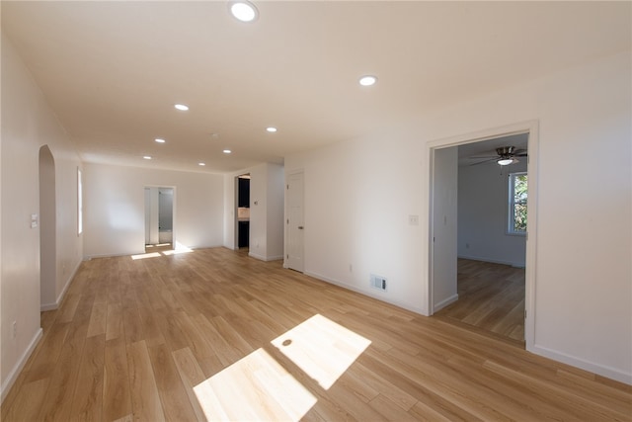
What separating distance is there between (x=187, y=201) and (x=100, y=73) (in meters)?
6.19

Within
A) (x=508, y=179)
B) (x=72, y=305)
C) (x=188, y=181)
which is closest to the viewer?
(x=72, y=305)

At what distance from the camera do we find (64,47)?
1.79 m

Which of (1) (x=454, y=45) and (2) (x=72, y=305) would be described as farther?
(2) (x=72, y=305)

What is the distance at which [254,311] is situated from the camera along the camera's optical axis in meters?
3.20

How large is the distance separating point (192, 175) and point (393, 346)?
761cm

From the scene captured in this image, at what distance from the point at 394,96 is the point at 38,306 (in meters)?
4.06

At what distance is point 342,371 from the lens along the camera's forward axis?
2035mm

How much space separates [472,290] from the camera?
13.5 feet

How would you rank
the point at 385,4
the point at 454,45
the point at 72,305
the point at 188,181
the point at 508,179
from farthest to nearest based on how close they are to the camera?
the point at 188,181
the point at 508,179
the point at 72,305
the point at 454,45
the point at 385,4

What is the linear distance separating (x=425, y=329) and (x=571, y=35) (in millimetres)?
2724

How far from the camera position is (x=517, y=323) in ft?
9.50

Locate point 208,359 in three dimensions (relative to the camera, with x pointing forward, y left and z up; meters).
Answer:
(2.19, 0.93, -1.29)

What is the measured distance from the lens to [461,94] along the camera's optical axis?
2504mm

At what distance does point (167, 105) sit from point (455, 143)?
323cm

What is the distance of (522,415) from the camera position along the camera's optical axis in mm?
1603

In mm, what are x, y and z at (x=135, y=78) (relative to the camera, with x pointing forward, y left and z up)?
(2193, 1571, 1154)

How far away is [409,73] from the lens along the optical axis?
6.92ft

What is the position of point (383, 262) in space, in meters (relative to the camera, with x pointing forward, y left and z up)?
(3.59, -0.97, -0.73)

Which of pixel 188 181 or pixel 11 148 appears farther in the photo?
pixel 188 181

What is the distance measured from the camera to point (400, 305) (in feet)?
11.0

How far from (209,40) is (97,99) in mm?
1831
